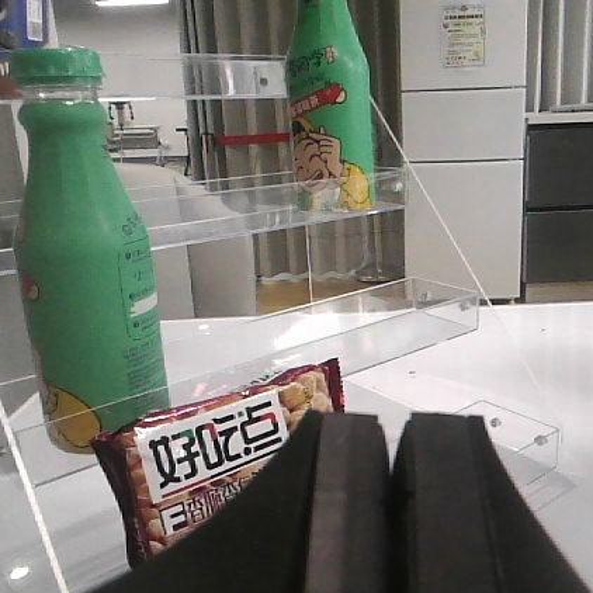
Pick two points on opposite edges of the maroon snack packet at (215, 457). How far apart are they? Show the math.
Physical size: about 13.5 cm
Opposite edges: (117, 499), (344, 403)
Size in the image = sqrt((344 - 117)^2 + (499 - 403)^2) = 246 px
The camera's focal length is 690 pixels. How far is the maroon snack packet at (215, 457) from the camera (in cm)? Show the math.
Distance = focal length * physical size / size in the image = 690 * 13.5 / 246 = 37.9 cm
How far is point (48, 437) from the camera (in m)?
0.353
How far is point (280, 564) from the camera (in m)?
0.073
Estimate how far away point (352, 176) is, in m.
0.537
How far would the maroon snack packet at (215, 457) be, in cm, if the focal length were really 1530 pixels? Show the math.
Distance = focal length * physical size / size in the image = 1530 * 13.5 / 246 = 84.0 cm
